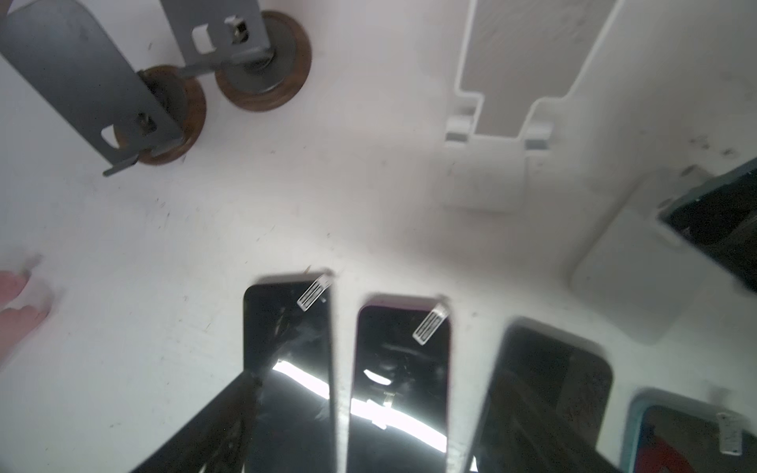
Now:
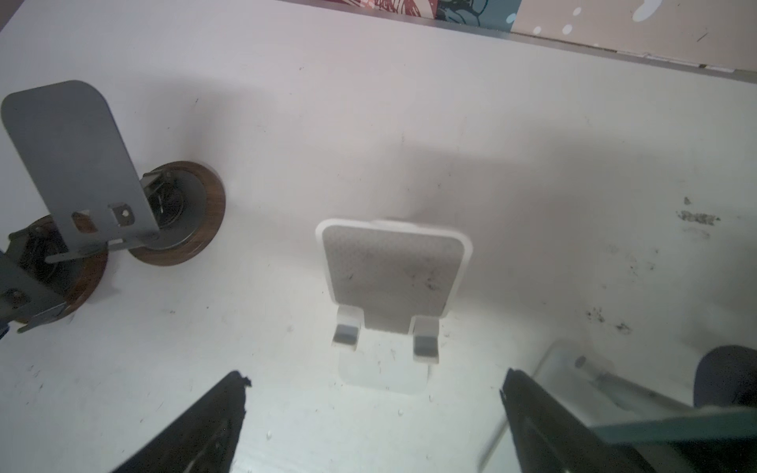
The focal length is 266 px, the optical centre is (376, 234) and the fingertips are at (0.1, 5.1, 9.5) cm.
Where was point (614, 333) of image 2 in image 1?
[718, 158]
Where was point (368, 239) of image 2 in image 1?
out of view
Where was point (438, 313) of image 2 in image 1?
[564, 94]
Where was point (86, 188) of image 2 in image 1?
[205, 0]
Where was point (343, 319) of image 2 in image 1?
[454, 125]
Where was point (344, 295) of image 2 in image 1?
[472, 76]
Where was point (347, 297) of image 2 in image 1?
[473, 80]
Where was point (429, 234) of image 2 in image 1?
out of view
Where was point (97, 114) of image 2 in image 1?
out of view
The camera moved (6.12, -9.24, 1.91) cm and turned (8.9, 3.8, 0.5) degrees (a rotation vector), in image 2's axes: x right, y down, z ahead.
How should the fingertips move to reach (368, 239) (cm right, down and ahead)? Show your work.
In image 1: out of view, so can't triangulate
Estimated depth ≈ 11.3 cm
Right of the camera = (x - centre x) * depth / focal length = (368 - 376) * 11.3 / 266 = -0.3 cm
Down from the camera = (y - centre y) * depth / focal length = (239 - 234) * 11.3 / 266 = 0.2 cm
Offset = (right, down, depth) - fingertips = (-0.3, 0.2, 11.3) - (0.1, 5.1, 9.5) = (-0.4, -4.9, 1.8) cm
Would closing now pinch that exact spot? no
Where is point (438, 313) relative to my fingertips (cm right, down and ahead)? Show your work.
In image 1: (564, 94)
Lens distortion: small, but non-square pixels can throw off triangulation
Estimated depth ≈ 14.8 cm
Right of the camera ≈ 3.5 cm
Down from the camera ≈ 4.2 cm
Offset = (right, down, depth) - fingertips = (3.5, 4.2, 14.8) - (0.1, 5.1, 9.5) = (3.4, -0.9, 5.3) cm
Would closing now pinch that exact spot? no
